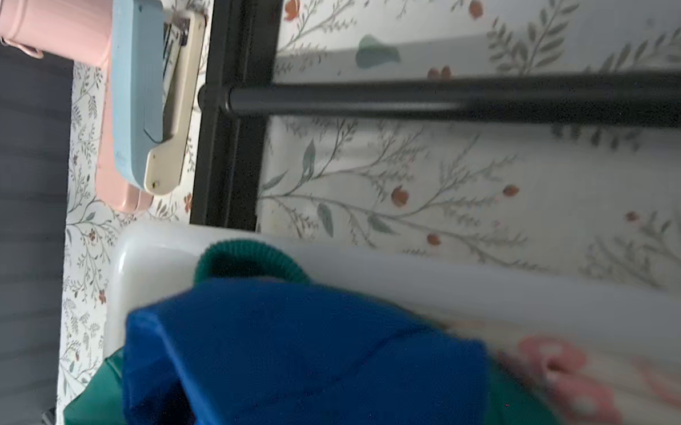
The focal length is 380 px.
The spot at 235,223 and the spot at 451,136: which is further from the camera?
The spot at 235,223.

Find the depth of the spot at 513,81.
17.3 centimetres.

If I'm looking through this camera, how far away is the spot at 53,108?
52.8 centimetres.

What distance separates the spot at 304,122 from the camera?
27.8 centimetres.

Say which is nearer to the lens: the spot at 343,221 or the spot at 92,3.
The spot at 343,221.

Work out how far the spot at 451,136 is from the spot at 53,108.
57.1 centimetres.

